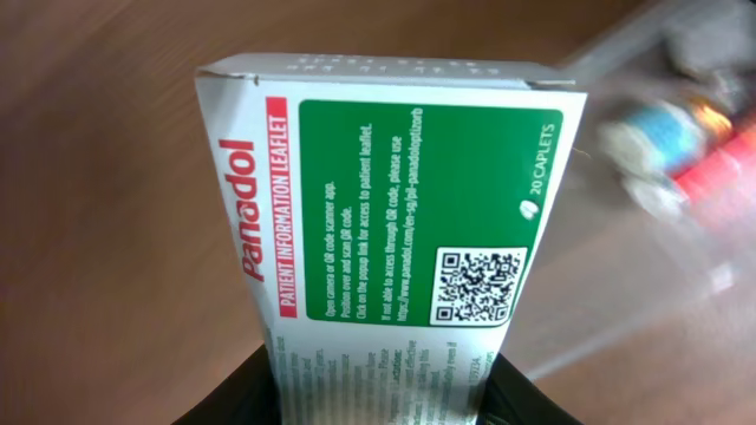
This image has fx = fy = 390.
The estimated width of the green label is 0.034 metres.
